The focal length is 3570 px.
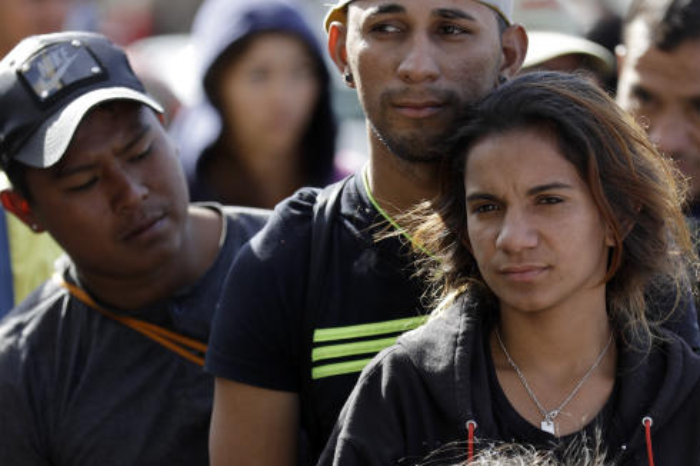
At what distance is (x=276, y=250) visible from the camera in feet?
22.1

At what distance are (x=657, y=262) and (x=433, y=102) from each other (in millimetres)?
588

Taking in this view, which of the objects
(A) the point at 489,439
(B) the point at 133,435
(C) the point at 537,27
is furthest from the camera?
(C) the point at 537,27

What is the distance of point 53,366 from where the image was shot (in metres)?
7.45

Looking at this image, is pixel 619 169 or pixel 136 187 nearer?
pixel 619 169

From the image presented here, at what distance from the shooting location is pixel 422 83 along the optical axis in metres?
6.63

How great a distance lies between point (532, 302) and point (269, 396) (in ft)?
2.39

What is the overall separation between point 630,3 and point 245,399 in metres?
3.17

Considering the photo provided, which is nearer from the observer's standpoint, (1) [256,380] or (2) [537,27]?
(1) [256,380]

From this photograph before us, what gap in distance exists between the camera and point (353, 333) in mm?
6615

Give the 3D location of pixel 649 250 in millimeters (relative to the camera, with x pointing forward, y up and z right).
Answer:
(6325, -32, 530)

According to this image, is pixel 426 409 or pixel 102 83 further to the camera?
pixel 102 83

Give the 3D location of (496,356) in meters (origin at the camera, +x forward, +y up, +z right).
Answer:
(6.22, -0.22, 0.26)

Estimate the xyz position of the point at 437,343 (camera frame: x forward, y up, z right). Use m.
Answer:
(6.14, -0.19, 0.15)

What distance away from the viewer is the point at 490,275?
6139 mm

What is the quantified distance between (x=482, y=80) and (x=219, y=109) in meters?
5.29

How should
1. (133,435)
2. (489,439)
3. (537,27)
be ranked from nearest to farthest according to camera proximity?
(489,439), (133,435), (537,27)

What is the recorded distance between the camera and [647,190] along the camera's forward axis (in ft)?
20.6

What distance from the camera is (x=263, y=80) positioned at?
38.7 feet

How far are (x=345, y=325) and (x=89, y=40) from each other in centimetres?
162

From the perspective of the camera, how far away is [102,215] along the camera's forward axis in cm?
750

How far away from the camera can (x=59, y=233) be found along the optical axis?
7601mm

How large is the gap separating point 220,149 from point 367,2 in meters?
4.97
